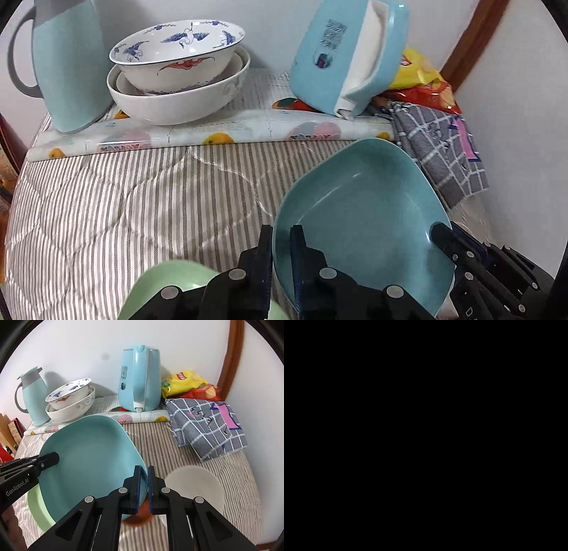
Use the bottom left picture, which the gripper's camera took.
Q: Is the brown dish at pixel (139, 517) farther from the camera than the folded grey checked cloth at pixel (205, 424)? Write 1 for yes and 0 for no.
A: 0
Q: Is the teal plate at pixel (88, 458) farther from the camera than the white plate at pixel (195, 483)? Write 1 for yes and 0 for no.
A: 0
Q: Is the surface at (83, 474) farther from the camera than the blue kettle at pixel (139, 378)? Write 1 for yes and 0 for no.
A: 0
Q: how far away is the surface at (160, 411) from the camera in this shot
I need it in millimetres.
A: About 309 mm
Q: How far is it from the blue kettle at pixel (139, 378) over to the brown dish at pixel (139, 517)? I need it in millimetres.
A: About 272 mm
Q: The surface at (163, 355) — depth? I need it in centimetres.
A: About 32.8 cm
